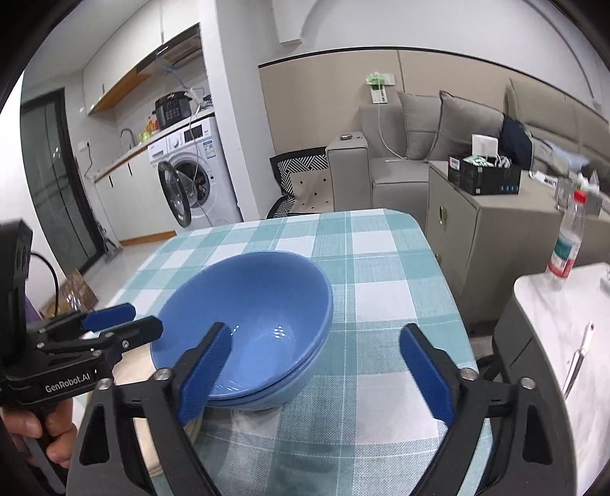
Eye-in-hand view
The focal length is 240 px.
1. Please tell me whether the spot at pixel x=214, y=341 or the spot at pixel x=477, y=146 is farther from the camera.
The spot at pixel x=477, y=146.
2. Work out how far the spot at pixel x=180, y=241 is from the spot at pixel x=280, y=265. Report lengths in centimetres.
49 centimetres.
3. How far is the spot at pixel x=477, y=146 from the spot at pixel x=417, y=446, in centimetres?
80 centimetres.
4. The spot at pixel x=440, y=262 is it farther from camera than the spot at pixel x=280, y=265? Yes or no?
Yes.
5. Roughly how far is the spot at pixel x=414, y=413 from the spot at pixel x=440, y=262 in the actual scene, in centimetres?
65 centimetres.
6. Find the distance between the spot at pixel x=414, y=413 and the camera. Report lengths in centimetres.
17 centimetres.
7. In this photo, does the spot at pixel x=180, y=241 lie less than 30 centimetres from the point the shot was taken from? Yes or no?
No.
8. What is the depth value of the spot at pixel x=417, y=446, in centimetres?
14 centimetres.
